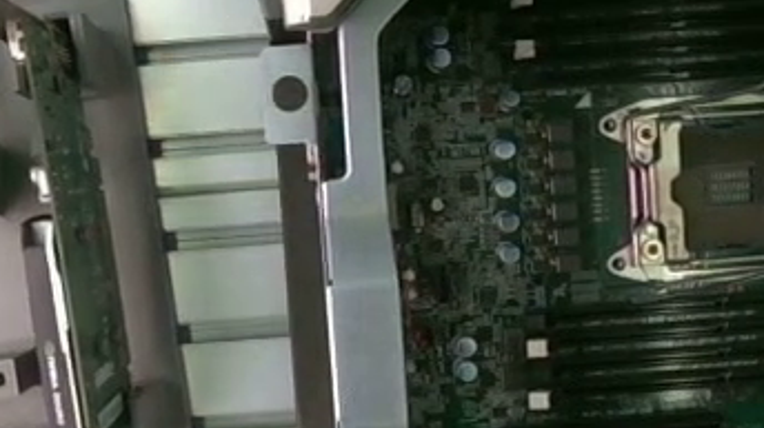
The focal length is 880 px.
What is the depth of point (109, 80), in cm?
35.8
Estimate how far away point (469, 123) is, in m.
0.351
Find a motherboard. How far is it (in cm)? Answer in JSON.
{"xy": [720, 214], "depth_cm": 35.0}
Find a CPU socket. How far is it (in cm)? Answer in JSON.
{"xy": [729, 171], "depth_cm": 35.0}
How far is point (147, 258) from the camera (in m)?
0.365
